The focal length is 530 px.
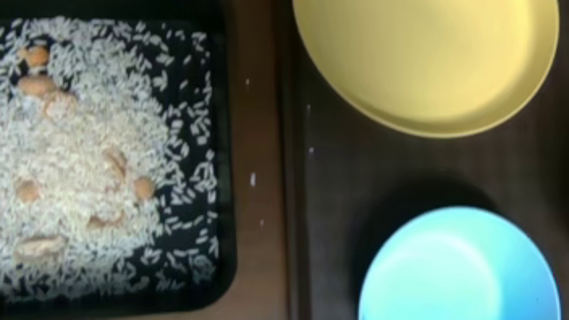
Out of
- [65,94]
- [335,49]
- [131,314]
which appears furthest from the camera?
[335,49]

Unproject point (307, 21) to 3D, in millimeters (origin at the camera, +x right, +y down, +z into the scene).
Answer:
(15, -88, 335)

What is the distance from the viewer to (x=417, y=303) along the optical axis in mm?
317

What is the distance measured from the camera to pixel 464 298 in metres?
0.319

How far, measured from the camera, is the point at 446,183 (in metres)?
0.339

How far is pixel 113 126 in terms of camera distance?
0.319 meters

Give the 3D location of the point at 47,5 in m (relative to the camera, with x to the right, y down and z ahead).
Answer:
(-0.137, -0.090, 0.316)

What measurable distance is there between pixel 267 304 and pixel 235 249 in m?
0.038

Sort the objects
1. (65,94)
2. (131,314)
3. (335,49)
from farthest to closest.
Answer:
(335,49) > (65,94) > (131,314)

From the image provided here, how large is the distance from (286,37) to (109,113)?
0.120 m

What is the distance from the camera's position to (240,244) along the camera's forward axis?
31.9 centimetres

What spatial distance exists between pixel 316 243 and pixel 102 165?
13.4 cm

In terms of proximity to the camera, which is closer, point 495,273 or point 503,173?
point 495,273

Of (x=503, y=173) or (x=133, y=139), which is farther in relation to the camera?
(x=503, y=173)

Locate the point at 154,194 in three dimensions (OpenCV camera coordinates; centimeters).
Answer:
(-7.6, 2.1, 31.6)

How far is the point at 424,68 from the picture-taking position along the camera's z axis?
0.348 m

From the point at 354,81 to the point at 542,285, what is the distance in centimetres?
16.8

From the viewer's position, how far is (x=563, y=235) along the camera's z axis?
34.3cm

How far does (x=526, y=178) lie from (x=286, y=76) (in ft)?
0.577

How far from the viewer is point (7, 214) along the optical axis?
0.304 metres

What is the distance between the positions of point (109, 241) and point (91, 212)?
2.0 centimetres

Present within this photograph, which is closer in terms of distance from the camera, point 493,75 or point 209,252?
point 209,252

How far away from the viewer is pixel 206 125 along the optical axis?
12.88 inches
